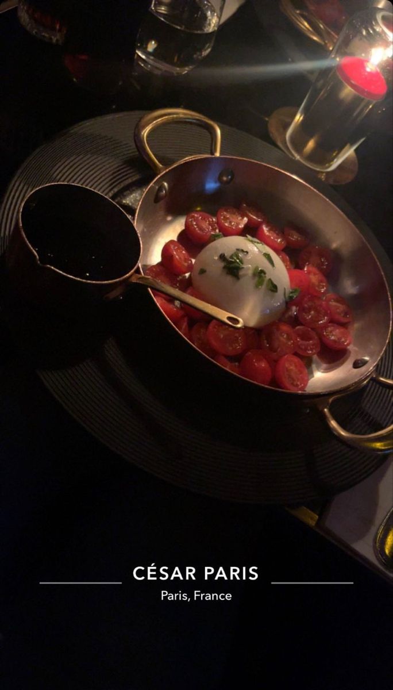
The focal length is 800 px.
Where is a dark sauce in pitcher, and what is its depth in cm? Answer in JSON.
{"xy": [77, 247], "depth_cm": 46.1}
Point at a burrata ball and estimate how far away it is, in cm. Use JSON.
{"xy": [242, 279], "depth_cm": 51.2}
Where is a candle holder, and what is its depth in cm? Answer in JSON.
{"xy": [341, 100], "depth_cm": 63.4}
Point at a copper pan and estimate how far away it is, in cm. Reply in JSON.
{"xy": [280, 207], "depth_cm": 57.9}
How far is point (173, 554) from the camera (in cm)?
49.0
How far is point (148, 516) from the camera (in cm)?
49.2
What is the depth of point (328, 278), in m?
0.577
